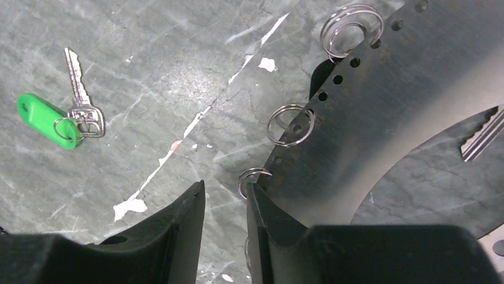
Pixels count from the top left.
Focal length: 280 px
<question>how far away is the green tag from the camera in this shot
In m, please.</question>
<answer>It's 0.176 m away.</answer>
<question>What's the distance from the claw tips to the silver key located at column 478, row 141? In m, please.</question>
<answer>0.118 m away.</answer>
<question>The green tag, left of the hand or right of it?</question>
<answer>It's left for the green tag.</answer>
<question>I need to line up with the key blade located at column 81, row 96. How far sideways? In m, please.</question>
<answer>It's 0.088 m left.</answer>
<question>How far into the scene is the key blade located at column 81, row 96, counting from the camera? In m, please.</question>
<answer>Approximately 0.166 m.</answer>
